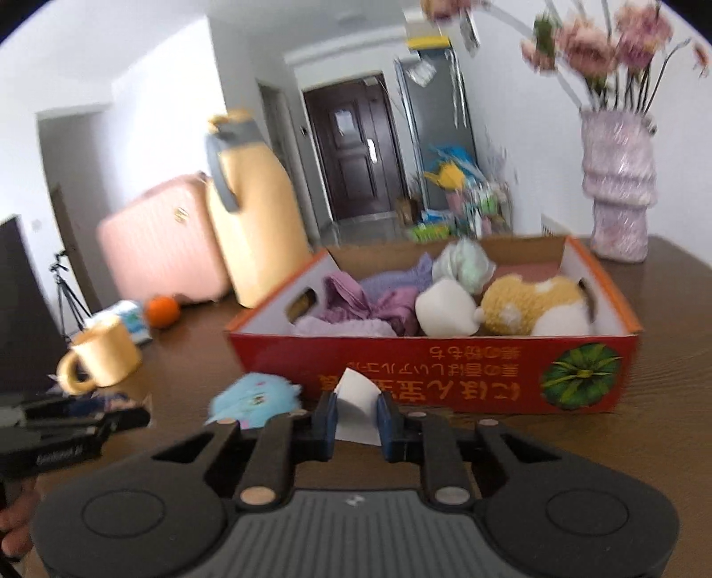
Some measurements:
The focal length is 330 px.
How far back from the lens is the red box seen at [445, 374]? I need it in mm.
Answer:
217 mm
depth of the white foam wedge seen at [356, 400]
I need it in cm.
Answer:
12.8 cm
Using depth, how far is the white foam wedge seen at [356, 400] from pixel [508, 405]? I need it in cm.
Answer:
14.1 cm
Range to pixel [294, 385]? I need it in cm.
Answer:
26.0 cm
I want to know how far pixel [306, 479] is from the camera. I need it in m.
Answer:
0.209 m
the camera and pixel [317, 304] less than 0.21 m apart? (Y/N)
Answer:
N
